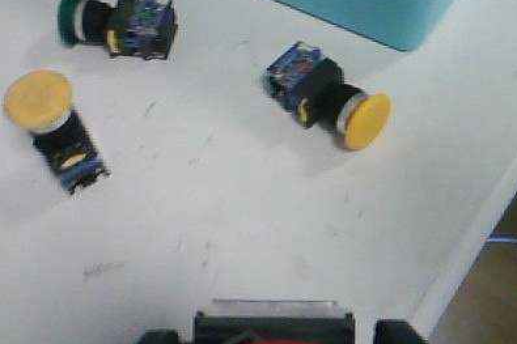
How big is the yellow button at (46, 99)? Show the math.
Physical span ≈ 3.5 cm
Opposite edges: (5, 99), (71, 99)
Apparent span = 71 - 5 = 66 px
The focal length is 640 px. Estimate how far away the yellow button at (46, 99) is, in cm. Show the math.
Distance from the camera = focal length * physical span / apparent span = 640 * 3.5 / 66 = 33.9 cm
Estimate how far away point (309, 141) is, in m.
0.405
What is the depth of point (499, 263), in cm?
112.5
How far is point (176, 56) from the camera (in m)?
0.451
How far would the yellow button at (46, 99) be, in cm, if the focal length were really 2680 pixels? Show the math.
Distance from the camera = focal length * physical span / apparent span = 2680 * 3.5 / 66 = 142.1 cm
